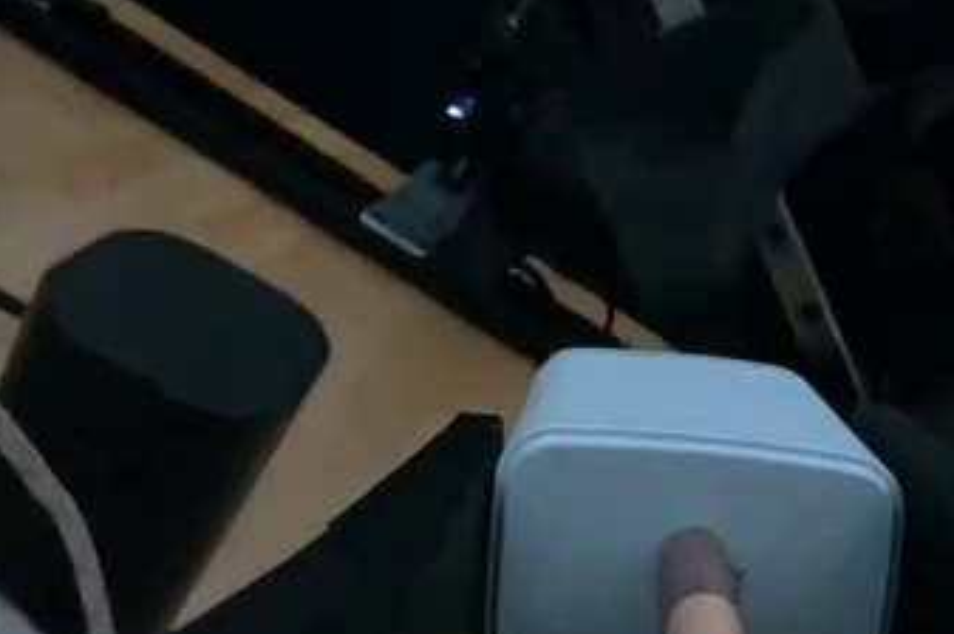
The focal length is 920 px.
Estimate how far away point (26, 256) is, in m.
0.43
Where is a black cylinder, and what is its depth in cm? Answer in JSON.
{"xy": [165, 360], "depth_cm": 18.6}
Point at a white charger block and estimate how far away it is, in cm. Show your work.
Location: (669, 445)
Opposite edges: (493, 511), (895, 553)
Apparent span = sqrt((895 - 493)**2 + (553 - 511)**2) = 404 px
Physical span ~ 3.8 cm
Distance = focal length * physical span / apparent span = 920 * 3.8 / 404 = 8.7 cm
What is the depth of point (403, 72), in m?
1.09
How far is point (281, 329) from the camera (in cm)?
21.8
